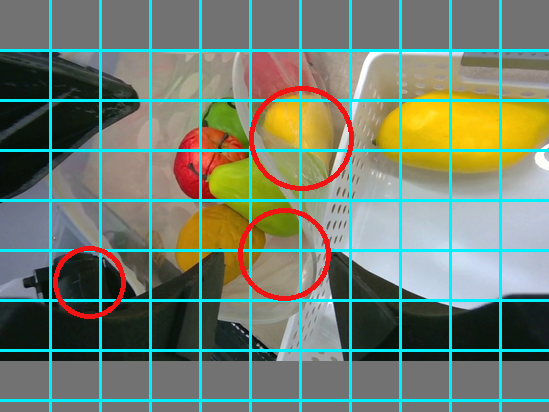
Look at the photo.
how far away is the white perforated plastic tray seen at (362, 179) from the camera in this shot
Somewhere near 28.3cm.
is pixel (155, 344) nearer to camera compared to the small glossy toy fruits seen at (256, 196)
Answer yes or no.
Yes.
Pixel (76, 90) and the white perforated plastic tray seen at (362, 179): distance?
I get 23.7cm.
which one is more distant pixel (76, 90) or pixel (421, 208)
I'd go with pixel (421, 208).
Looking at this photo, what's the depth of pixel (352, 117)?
Its depth is about 21.8cm.
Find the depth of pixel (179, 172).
Its depth is about 24.5cm.
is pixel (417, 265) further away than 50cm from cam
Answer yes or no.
No.
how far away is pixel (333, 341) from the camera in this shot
That's 30.2cm.
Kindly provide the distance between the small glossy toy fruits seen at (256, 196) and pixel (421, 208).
I'd say 16.6cm.
